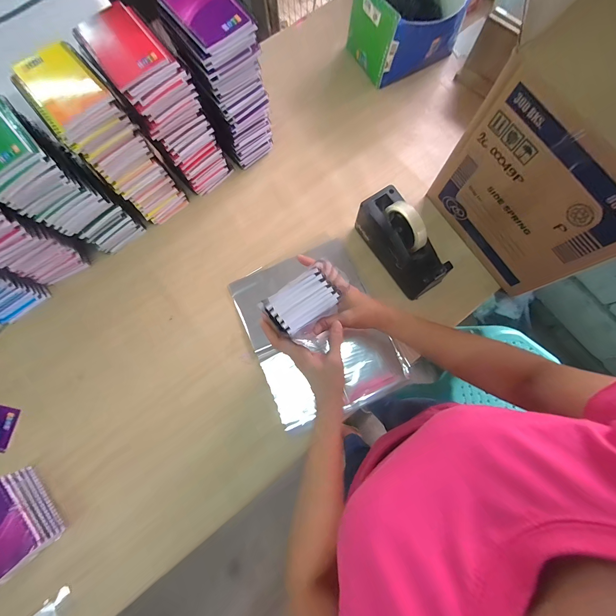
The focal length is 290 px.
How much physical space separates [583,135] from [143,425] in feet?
2.80

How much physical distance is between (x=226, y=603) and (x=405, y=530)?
1.81 meters

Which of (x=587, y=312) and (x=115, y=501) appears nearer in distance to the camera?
(x=115, y=501)

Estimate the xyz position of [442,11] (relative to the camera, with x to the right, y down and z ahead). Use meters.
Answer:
(0.337, -0.743, 0.726)

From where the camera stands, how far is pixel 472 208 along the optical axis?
1.807ft

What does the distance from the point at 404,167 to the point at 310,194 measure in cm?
22.7

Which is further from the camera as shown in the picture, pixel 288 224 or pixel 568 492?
pixel 288 224

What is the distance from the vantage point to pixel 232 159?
0.66 m

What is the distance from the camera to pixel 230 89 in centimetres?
49.5

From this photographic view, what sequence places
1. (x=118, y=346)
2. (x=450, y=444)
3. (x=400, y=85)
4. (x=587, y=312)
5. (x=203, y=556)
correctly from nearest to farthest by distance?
(x=450, y=444), (x=118, y=346), (x=400, y=85), (x=587, y=312), (x=203, y=556)

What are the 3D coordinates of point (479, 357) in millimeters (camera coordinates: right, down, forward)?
(228, 66, 384)

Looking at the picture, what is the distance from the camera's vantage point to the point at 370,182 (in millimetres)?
663

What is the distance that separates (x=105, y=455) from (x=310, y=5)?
7.182 ft

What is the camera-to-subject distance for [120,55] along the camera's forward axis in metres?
0.40

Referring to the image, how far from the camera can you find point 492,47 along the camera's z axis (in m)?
0.65

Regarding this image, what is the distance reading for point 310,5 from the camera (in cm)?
155.6

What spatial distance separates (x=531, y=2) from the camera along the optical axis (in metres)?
0.32

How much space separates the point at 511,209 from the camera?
18.89 inches

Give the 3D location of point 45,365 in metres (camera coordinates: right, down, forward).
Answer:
(-0.529, 0.115, 0.583)

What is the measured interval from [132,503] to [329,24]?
3.929ft

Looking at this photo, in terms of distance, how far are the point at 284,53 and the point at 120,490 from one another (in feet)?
3.46

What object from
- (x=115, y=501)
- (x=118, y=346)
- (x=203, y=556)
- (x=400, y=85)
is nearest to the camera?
(x=115, y=501)

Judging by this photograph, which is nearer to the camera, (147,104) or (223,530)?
(147,104)
